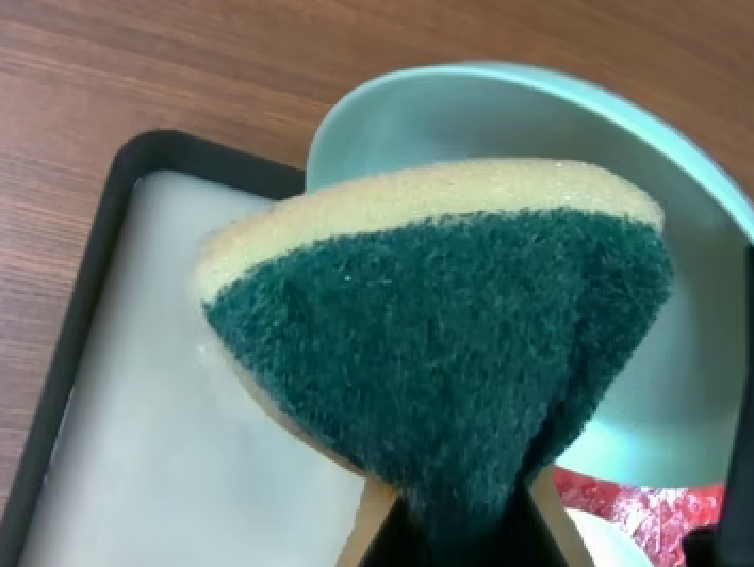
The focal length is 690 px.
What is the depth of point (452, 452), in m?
0.078
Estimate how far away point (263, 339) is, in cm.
7.6
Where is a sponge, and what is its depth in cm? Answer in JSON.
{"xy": [431, 303], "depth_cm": 7.6}
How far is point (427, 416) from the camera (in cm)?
7.8
